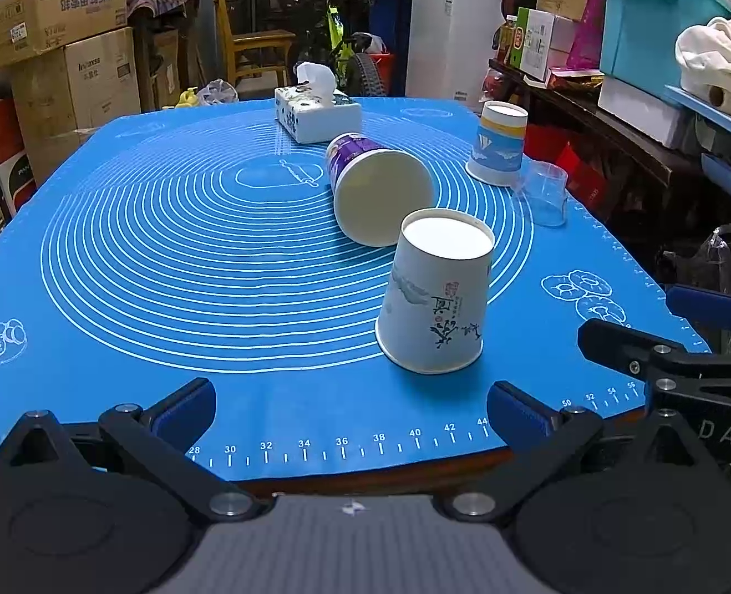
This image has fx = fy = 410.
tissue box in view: Y
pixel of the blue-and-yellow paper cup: 500,149
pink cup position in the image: no pink cup in this image
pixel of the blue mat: 186,254
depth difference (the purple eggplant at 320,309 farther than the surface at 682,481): no purple eggplant in view
